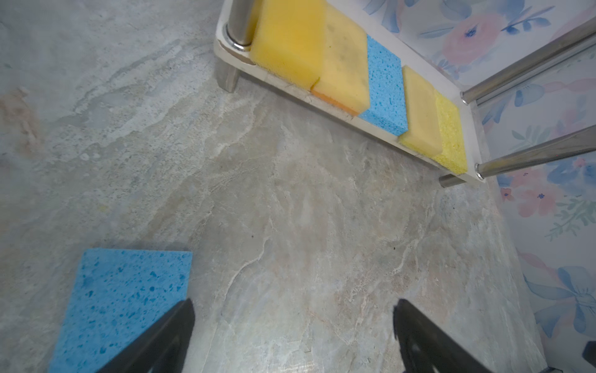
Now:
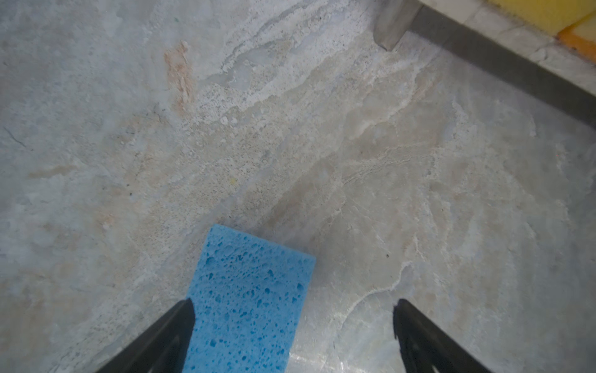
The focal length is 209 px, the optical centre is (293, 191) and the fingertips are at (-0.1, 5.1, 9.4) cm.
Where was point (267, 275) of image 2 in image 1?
[150, 276]
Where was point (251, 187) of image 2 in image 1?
[124, 210]
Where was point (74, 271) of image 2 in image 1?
out of view
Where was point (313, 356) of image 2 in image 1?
[206, 328]
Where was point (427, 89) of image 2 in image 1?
[263, 118]
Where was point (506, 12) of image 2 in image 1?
[281, 77]
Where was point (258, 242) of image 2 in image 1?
[136, 252]
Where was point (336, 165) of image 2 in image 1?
[202, 179]
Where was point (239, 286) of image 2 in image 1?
[123, 293]
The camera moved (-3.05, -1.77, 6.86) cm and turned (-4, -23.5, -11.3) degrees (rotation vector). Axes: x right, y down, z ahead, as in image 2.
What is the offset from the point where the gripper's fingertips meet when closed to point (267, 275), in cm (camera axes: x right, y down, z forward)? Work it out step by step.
Same point in image 1: (150, 276)
Lens distortion: small
Without the rotation = (150, 276) rotated by (4, 23.5, 11.3) degrees = (245, 230)
Parallax in y = 230 − 275 = -45 px
Pixels from centre = 230 − 191 = 39 px
Depth = (focal length × move down − pixels from centre × move ahead) ÷ parallax = (209 × (-1.77) − 39 × 6.86) ÷ (-45) = (-369.93 − 267.54) ÷ (-45) = -637.47 ÷ (-45) = 14.2 cm
Right of the camera ≈ -1.8 cm
Down from the camera ≈ 5.3 cm
Offset = (right, down, depth) − fingertips = (-1.8, 5.3, 14.2) − (-0.1, 5.1, 9.4) = (-1.7, 0.2, 4.8) cm
Between the fingers? no
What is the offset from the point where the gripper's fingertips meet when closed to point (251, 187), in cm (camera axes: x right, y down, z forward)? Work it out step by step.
Same point in image 1: (124, 210)
Lens distortion: small
Without the rotation = (124, 210) rotated by (4, 23.5, 11.3) degrees = (236, 173)
Parallax in x = 236 − 251 = -15 px
Pixels from centre = 236 − 293 = -57 px
Depth = (focal length × move right − pixels from centre × move ahead) ÷ parallax = (209 × (-3.05) − (-57) × 6.86) ÷ (-15) = (-637.45 − (-391.02)) ÷ (-15) = -246.43 ÷ (-15) = 16.4 cm
Right of the camera = (x − centre x) × depth ÷ focal length = (251 − 293) × 16.4 ÷ 209 = -3.3 cm
Down from the camera = (y − centre y) × depth ÷ focal length = (187 − 191) × 16.4 ÷ 209 = -0.3 cm
Offset = (right, down, depth) − fingertips = (-3.3, -0.3, 16.4) − (-0.1, 5.1, 9.4) = (-3.2, -5.4, 7.0) cm
Between the fingers? no
